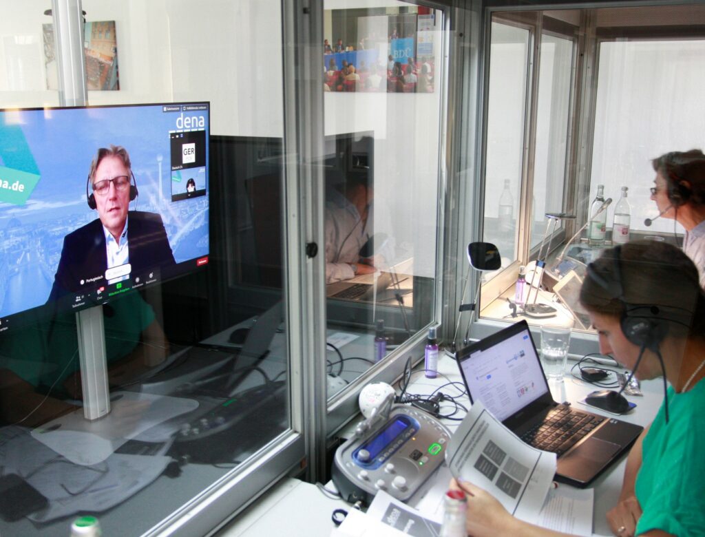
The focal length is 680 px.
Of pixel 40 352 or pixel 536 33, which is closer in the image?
pixel 40 352

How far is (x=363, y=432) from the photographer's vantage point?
177 cm

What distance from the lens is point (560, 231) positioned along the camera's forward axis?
272cm

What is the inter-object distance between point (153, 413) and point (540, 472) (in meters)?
1.27

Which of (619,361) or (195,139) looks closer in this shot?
(619,361)

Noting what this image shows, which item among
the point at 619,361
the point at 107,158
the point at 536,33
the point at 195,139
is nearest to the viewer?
the point at 619,361

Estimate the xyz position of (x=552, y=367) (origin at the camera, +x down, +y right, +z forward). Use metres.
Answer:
(0.36, 0.73, 2.49)

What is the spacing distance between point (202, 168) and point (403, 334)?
3.09ft

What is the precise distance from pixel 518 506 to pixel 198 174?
1414 millimetres

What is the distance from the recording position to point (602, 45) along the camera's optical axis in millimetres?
2535

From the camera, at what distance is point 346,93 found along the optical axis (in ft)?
6.80

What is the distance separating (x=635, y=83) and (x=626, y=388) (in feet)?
3.64

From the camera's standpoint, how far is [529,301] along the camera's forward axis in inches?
109

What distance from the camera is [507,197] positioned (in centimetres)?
284

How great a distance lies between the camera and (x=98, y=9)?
6.11 feet

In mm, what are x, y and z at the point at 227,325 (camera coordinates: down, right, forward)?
(215, -466, 2551)

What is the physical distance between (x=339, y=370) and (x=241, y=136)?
0.86 metres

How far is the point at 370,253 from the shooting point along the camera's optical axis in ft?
7.98

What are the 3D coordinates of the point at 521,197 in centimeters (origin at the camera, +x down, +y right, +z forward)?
(-30, 71, 286)

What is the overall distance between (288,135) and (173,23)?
0.87 metres

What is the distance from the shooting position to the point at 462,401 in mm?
2225

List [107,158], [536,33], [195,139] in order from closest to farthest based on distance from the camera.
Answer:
[107,158] < [195,139] < [536,33]

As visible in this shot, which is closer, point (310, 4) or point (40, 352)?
point (310, 4)
